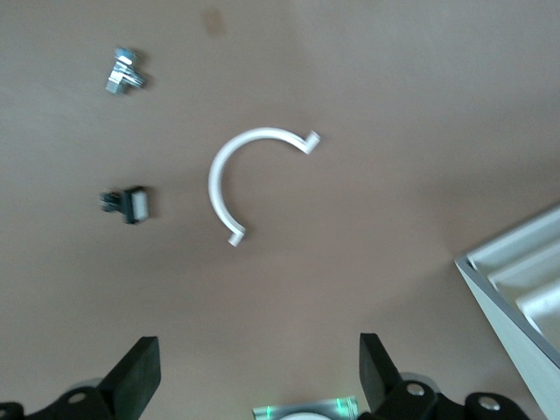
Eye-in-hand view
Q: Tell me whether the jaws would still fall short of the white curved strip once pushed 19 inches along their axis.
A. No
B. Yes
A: A
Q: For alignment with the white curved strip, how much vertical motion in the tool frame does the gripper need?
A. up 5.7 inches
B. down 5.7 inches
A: A
